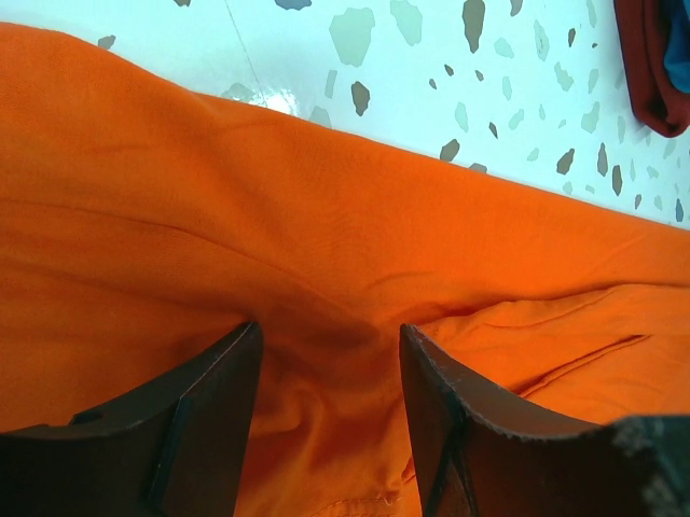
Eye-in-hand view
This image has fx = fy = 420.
Figure out the distance from the fingertips to the orange cloth located at 170,214. In m, please. Round it. Reply in plain English.
About 0.06 m from the orange cloth located at 170,214.
